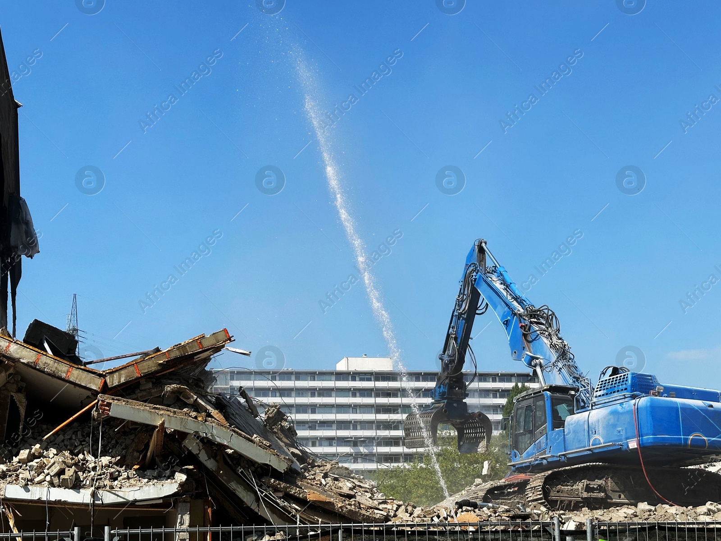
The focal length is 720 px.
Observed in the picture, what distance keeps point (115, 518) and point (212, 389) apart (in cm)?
537

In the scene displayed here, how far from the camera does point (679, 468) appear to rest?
17.1 m

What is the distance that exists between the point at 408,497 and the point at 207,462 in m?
33.2

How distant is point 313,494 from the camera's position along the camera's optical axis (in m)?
12.9

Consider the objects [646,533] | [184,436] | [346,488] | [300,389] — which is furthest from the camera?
[300,389]

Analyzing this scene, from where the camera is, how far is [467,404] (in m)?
24.0

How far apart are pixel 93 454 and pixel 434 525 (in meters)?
5.95

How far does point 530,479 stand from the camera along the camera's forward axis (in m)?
17.5

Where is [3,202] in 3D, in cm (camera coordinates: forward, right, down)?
(1920, -959, -183)

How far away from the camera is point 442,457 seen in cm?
4609

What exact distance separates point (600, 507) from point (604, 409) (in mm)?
2484

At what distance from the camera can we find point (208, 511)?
38.8 ft

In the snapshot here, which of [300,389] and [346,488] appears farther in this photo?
[300,389]

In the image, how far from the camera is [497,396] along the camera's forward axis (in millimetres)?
75000

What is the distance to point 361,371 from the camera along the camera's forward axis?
242 feet

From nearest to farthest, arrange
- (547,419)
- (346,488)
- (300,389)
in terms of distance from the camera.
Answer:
(346,488) → (547,419) → (300,389)

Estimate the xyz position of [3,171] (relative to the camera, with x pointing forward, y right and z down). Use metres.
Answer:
(18.89, -9.43, -2.62)

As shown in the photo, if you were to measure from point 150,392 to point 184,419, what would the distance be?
4.48 feet

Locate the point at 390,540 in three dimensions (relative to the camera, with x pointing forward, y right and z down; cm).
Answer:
(936, 39, 353)

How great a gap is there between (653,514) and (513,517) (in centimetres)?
378

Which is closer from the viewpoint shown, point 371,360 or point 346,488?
point 346,488

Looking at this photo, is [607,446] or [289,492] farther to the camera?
[607,446]

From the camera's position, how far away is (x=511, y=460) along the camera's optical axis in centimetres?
1983
